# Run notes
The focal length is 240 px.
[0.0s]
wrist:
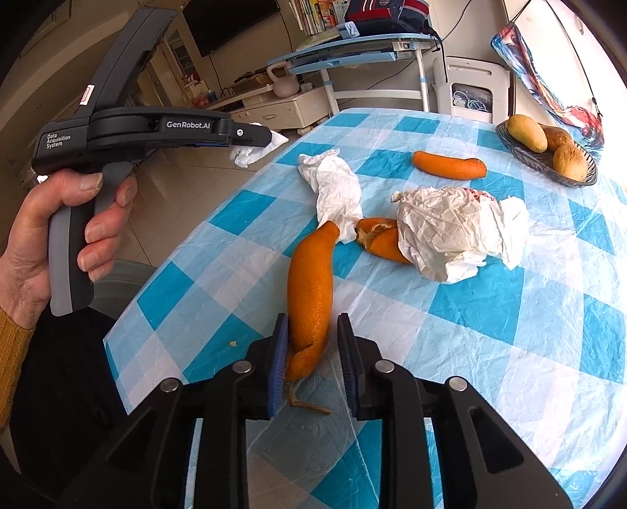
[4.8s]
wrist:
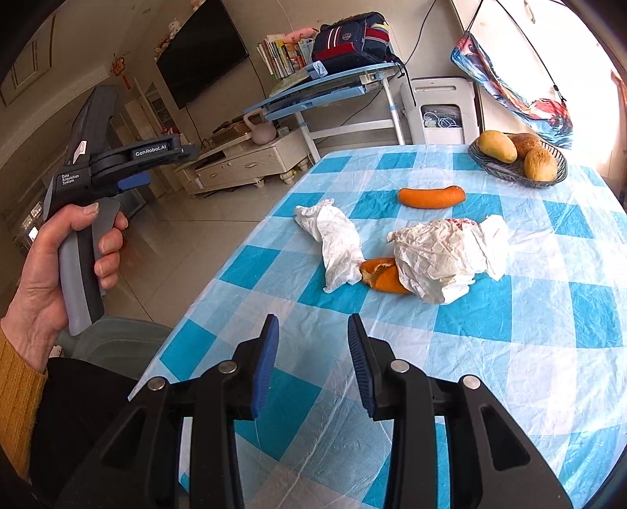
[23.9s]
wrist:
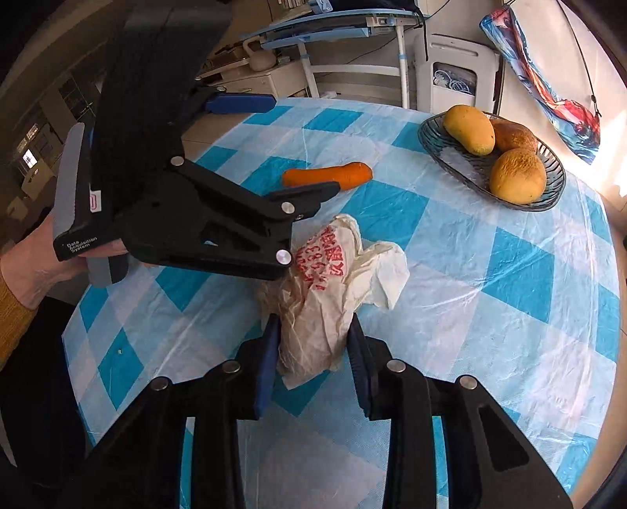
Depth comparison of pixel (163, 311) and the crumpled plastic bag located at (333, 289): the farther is pixel (163, 311).
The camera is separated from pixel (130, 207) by 76 mm.
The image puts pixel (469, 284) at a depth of 122 mm.
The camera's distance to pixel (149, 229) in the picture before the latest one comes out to 2453 mm.
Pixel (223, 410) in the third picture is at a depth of 55 mm.
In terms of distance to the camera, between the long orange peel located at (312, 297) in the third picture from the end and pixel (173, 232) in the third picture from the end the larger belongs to pixel (173, 232) in the third picture from the end.
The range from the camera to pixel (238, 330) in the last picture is 142 mm.
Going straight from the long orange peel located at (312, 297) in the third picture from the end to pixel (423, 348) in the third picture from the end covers 63 mm.
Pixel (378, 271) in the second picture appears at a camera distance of 169 mm.
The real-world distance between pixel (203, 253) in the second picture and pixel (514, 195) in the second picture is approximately 1444 mm.
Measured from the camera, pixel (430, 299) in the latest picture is 125 mm away.
